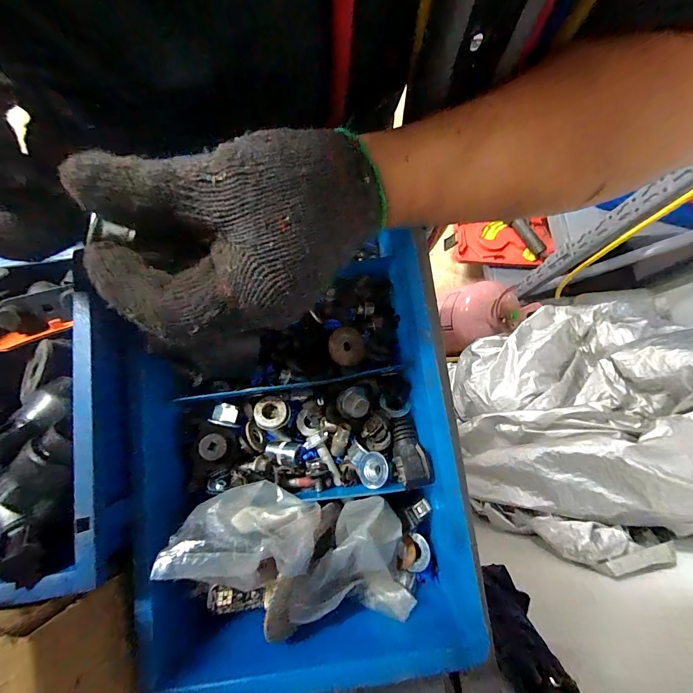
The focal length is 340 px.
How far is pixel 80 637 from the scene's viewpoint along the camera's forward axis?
175 millimetres

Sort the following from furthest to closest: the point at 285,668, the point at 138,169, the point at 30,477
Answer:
the point at 285,668 → the point at 30,477 → the point at 138,169

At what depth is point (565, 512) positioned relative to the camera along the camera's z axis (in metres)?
0.680

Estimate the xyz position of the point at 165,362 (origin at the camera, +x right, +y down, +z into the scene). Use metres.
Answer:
(-0.131, 0.012, 0.247)

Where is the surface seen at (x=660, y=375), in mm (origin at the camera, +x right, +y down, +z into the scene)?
(658, 61, 717)

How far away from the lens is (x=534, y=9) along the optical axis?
16.4 centimetres

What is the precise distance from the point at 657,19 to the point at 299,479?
0.326 meters

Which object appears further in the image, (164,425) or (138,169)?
(164,425)

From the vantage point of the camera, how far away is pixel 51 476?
0.192 meters

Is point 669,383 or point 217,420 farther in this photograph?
point 669,383

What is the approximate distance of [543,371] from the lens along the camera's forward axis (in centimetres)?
88.0

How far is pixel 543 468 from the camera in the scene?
2.338 feet

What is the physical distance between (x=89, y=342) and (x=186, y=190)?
120 millimetres

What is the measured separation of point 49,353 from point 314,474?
0.212 meters

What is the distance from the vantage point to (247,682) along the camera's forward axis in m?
0.209

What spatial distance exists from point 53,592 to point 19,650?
0.100 ft

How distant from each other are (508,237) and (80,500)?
1372 millimetres

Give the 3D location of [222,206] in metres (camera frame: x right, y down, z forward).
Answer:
(-0.053, -0.059, 0.145)

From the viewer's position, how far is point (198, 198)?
5.65 inches

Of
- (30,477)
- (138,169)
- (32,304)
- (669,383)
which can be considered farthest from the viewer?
(669,383)

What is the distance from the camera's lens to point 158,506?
0.222 m

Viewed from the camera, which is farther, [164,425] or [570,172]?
[164,425]

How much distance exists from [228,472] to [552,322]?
1014 millimetres
